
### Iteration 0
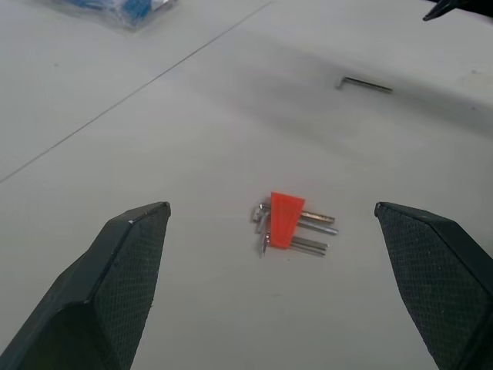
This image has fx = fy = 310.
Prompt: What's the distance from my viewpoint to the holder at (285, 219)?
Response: 23.7 centimeters


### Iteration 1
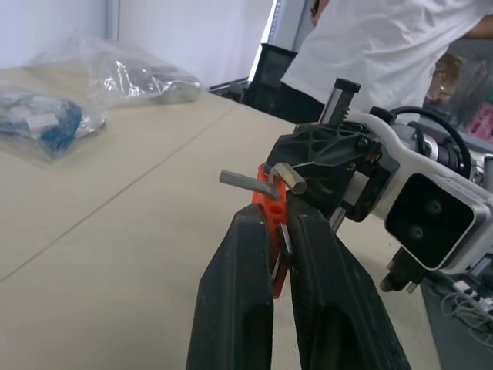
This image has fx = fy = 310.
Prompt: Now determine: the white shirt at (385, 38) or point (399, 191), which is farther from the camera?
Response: the white shirt at (385, 38)

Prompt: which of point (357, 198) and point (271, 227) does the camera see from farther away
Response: point (357, 198)

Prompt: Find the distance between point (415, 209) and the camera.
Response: 16.1 centimeters


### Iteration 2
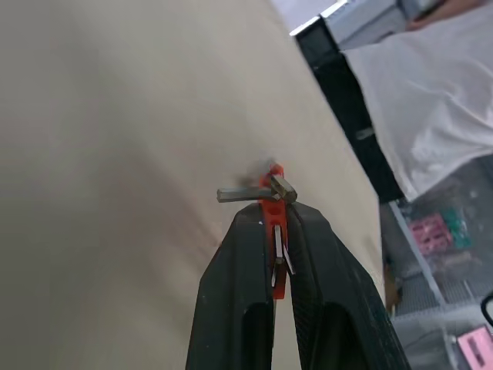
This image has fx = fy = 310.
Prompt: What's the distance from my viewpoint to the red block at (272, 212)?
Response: 9.8 centimeters

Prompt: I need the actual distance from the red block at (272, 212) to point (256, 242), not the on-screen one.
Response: 2.8 centimeters

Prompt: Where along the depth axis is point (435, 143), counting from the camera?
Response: 64.8 centimeters

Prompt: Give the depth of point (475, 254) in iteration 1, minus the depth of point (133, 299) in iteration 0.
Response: 8.2 centimeters

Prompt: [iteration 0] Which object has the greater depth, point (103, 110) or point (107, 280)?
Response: point (103, 110)

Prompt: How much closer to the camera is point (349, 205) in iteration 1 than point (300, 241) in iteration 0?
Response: 5.5 centimeters

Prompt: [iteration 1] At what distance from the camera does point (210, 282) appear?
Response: 6.4 centimeters

